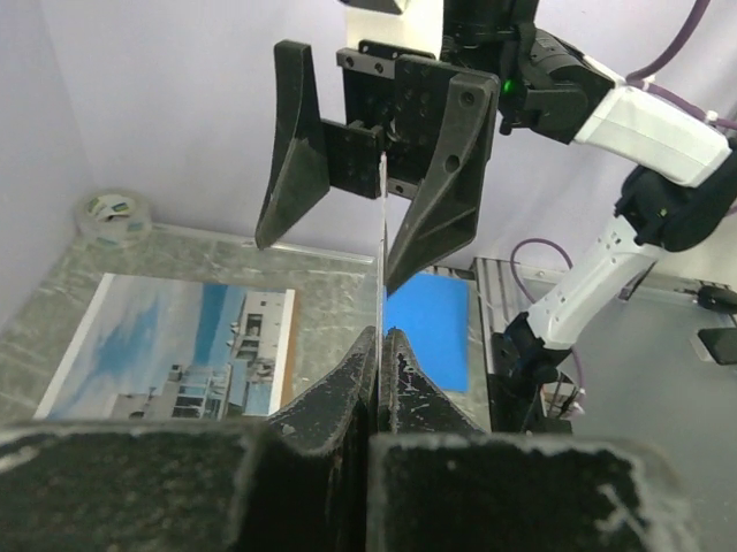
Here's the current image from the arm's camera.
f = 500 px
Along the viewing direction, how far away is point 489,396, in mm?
758 millimeters.
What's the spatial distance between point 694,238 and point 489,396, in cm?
38.0 centimeters.
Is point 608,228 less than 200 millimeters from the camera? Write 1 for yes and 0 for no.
0
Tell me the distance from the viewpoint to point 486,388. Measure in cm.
76.9 centimeters.
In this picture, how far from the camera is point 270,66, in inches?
29.2 inches.
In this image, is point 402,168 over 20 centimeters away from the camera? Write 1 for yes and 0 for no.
1
